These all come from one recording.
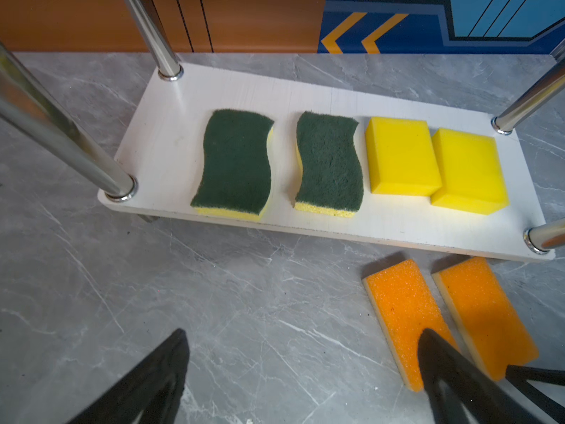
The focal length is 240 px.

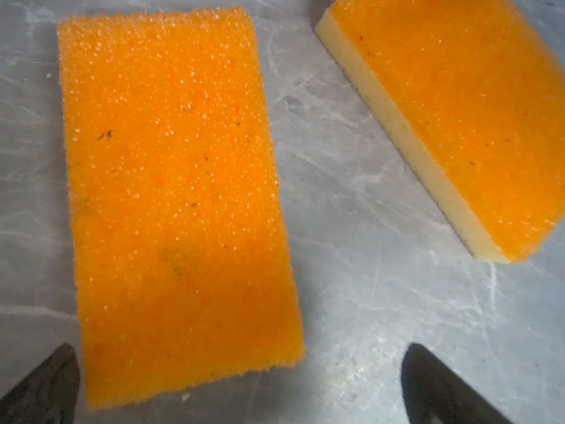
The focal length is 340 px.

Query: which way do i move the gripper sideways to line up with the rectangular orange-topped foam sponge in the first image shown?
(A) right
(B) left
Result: A
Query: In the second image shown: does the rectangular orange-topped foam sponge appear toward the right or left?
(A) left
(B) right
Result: A
